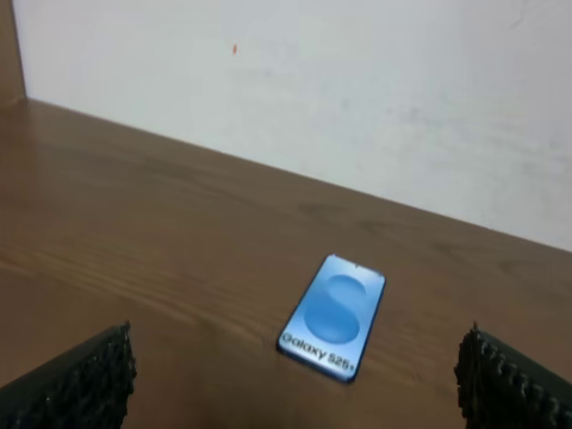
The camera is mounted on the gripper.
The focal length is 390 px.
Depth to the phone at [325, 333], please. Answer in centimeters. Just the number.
36.3

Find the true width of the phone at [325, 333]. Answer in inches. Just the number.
2.8

